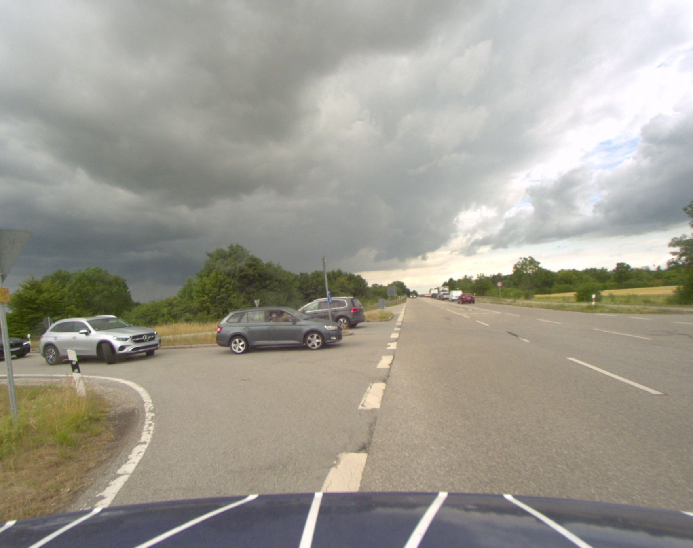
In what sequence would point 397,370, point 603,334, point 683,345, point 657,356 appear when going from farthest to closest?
point 603,334
point 683,345
point 657,356
point 397,370

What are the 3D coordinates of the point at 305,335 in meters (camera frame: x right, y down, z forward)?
(-1.28, 1.84, 10.73)

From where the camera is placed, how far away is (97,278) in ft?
131

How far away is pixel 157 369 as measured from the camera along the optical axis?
33.8 ft

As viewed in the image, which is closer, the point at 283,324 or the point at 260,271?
the point at 283,324

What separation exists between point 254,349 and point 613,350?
390 inches

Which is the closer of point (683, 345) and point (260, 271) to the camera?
point (683, 345)

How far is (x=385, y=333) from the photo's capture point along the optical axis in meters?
16.2

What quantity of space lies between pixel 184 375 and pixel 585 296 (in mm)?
42329

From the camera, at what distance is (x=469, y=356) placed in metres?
9.51

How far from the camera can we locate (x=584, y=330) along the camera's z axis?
1452cm

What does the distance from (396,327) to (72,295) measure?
1517 inches

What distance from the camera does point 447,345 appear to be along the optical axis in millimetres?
11658

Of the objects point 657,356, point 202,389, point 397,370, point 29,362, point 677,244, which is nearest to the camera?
point 202,389

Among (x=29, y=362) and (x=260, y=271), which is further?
(x=260, y=271)

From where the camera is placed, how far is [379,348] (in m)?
11.7

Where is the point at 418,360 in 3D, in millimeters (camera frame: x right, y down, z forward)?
(1792, 2208, 9387)

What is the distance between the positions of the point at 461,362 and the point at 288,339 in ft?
17.2

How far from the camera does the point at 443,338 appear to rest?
542 inches

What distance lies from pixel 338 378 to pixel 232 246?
4138cm

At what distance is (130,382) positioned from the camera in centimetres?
862

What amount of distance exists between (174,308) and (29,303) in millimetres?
12857

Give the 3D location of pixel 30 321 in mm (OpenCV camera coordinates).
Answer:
(-30040, 4407, 32310)
